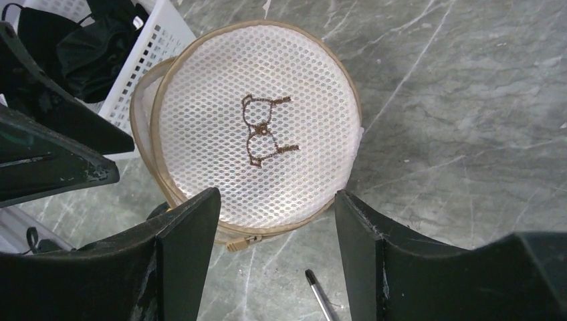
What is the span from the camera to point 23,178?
170 millimetres

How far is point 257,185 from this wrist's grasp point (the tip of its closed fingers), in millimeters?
74

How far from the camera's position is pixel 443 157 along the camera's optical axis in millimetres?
256

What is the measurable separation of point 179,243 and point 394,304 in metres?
0.066

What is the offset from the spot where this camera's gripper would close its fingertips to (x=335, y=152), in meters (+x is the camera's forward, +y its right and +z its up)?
(0.067, 0.041, 0.023)

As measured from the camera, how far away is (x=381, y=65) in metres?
0.296

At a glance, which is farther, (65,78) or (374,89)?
(65,78)

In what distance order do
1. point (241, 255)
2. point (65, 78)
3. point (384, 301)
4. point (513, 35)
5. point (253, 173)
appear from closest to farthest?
point (384, 301) < point (253, 173) < point (513, 35) < point (241, 255) < point (65, 78)

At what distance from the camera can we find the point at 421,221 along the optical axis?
254 mm

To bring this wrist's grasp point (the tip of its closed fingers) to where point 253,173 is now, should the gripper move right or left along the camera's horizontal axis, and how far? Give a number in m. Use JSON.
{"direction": "left", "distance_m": 0.021}

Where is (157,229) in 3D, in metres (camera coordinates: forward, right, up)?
(0.088, -0.040, -0.022)

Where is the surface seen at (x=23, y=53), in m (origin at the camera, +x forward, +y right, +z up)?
(0.209, -0.194, 0.077)

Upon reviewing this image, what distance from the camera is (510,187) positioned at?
9.06 inches

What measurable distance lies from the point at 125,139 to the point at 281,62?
0.474 ft

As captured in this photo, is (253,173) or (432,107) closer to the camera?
(253,173)

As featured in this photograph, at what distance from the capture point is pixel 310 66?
0.714 feet

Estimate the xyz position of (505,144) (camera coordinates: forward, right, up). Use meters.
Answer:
(0.237, 0.179, 0.012)

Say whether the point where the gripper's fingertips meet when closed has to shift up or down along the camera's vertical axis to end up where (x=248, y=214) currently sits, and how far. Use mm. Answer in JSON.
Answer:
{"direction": "down", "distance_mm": 23}

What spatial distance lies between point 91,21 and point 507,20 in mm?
619

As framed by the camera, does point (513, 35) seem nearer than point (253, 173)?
No

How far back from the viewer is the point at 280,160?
0.219 metres

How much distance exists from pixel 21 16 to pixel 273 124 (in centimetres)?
52.3

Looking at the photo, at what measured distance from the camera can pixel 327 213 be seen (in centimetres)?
29.2

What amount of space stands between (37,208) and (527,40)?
77.1cm

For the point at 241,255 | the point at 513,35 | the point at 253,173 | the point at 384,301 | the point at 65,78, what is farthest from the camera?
the point at 65,78

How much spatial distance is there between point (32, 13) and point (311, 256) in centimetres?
57.9

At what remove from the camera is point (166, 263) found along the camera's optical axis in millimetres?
84
